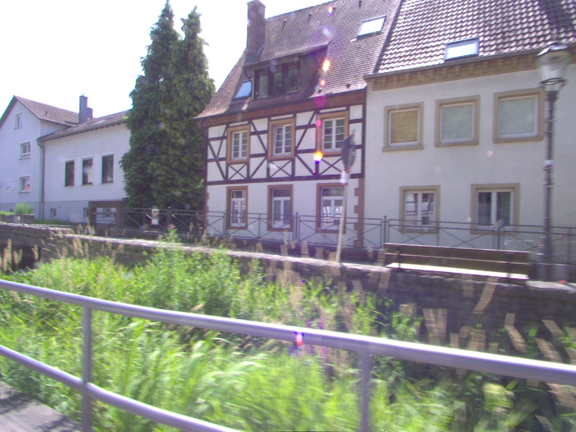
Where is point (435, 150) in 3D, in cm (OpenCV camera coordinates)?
(511, -219, 1202)

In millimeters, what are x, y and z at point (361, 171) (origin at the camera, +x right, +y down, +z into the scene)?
(2789, -1613, 13250)

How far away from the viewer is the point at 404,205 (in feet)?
41.1

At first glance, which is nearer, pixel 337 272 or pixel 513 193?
pixel 337 272

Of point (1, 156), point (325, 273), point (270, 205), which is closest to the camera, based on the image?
point (325, 273)

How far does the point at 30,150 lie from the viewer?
30551 mm

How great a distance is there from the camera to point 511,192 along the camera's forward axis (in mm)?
11098

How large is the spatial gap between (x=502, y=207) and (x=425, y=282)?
310 inches

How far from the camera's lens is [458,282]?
16.8ft

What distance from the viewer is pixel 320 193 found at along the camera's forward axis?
46.4ft

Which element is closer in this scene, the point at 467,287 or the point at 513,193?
the point at 467,287

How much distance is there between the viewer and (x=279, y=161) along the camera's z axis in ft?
49.7

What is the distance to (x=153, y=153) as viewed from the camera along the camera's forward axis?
2008cm

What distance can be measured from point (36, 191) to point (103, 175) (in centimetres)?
928

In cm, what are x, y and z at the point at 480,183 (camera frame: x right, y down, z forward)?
(632, -104, 1135)

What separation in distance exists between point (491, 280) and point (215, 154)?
14.2 meters

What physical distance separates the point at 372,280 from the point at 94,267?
588 centimetres

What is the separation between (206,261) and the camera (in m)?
7.71

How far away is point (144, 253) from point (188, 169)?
1149 cm

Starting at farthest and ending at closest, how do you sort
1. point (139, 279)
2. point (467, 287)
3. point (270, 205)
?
point (270, 205)
point (139, 279)
point (467, 287)

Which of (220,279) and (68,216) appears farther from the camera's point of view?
(68,216)

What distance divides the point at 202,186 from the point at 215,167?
256 cm

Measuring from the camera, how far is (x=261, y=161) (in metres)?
15.7
